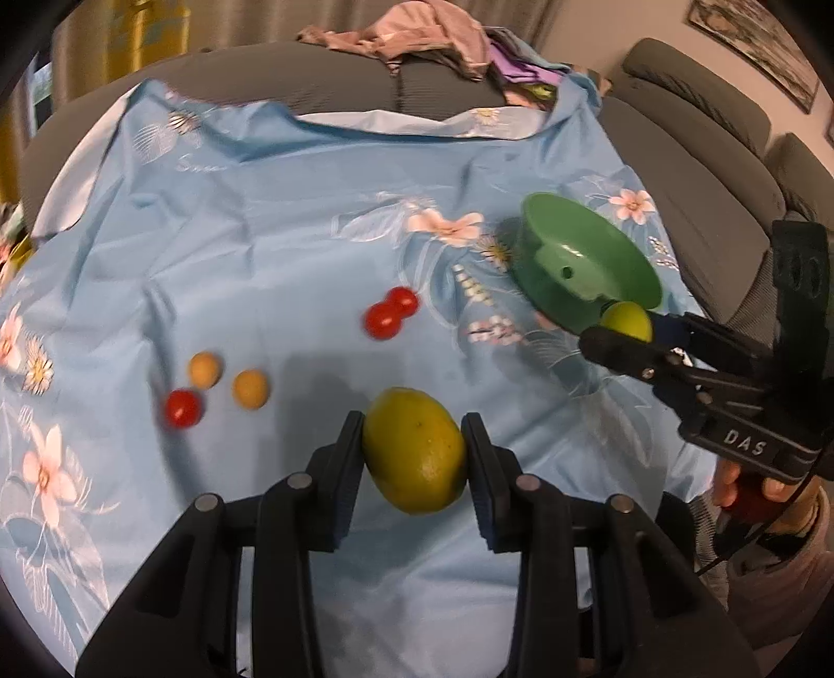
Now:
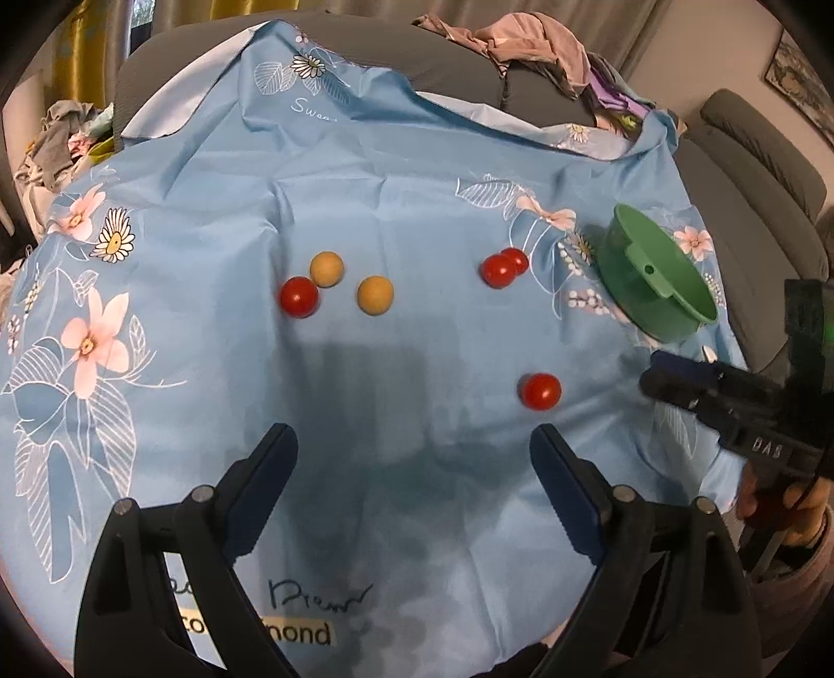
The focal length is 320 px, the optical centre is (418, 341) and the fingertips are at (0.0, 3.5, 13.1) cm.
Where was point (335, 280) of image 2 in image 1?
[214, 380]
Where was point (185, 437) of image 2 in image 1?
[130, 552]
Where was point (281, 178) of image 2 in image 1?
[156, 273]
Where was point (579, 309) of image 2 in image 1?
[483, 342]
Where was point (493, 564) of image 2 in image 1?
[417, 649]
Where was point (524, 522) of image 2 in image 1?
[431, 599]
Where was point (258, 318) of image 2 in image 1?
[150, 440]
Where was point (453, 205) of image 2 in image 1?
[333, 250]
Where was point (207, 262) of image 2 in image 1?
[106, 386]
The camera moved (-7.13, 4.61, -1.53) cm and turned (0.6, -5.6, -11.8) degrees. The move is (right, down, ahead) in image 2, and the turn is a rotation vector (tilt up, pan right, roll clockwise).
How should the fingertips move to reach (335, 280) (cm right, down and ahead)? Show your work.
Match in image 1: (214, 380)
Lens distortion: too large to triangulate
Depth by eye ≈ 22.6 cm
Right of the camera ≈ -6.0 cm
Down from the camera ≈ -4.4 cm
From the fingertips = (right, down, depth) - fingertips = (-6.0, -4.4, 22.6) - (0.0, 3.5, 13.1) = (-6.0, -7.9, 9.5) cm
Between the fingers? no
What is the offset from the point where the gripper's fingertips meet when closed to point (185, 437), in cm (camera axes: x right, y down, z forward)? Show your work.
Match in image 1: (130, 552)
Lens distortion: too large to triangulate
Depth by eye ≈ 14.1 cm
Right of the camera ≈ -13.3 cm
Down from the camera ≈ 5.5 cm
From the fingertips = (right, down, depth) - fingertips = (-13.3, 5.5, 14.1) - (0.0, 3.5, 13.1) = (-13.3, 2.0, 1.0) cm
Between the fingers? no
